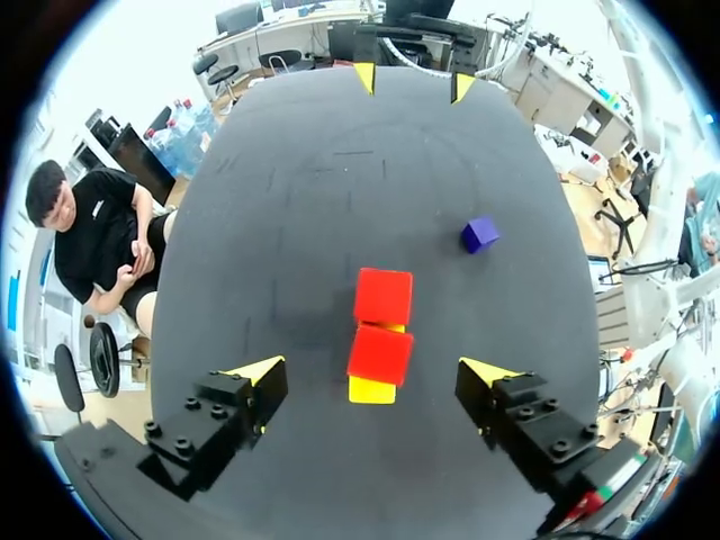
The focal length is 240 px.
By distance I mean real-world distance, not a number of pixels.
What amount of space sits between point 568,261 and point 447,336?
23.9 centimetres

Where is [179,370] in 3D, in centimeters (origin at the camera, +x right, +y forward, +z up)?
(-25.7, 22.1, -12.9)

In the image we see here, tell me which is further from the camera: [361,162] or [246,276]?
[361,162]

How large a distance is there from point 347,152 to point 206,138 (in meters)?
1.73

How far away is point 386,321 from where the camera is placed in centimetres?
12.9

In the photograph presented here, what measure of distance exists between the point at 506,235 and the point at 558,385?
0.720ft

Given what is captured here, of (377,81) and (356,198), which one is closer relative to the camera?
(356,198)

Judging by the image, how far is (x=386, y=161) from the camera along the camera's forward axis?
315 millimetres

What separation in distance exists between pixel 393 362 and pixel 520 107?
2279 mm

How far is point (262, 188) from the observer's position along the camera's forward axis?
303 millimetres

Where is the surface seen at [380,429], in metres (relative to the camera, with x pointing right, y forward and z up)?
(0.010, 0.210, -0.161)

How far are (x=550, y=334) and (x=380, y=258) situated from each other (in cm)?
24.5

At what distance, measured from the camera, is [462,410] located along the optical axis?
0.21 m

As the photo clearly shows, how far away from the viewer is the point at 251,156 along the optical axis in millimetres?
327

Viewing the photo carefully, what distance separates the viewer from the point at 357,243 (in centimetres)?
27.4

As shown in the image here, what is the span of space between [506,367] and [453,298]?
106 millimetres

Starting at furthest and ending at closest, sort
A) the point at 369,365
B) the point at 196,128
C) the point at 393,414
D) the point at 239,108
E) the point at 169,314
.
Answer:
the point at 196,128
the point at 239,108
the point at 169,314
the point at 393,414
the point at 369,365

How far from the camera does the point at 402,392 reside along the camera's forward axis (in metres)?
0.22

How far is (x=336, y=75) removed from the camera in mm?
417

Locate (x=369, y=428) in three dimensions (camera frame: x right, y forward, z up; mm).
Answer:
(-1, 210, -160)

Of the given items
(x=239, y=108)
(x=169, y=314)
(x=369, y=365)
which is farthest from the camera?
(x=239, y=108)

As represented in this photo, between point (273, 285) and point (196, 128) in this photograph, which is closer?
point (273, 285)

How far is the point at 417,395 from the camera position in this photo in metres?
0.22
